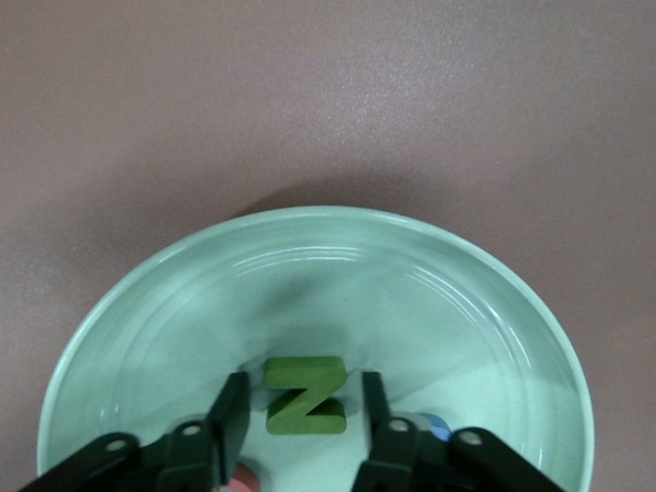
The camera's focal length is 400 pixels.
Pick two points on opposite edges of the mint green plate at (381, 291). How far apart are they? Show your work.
Real size ≈ 16.9 cm
Edge pixels: (66, 349), (572, 349)
Apparent size = 572 - 66 = 506 px
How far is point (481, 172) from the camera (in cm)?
14.8
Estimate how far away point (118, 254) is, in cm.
14.9
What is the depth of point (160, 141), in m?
0.142
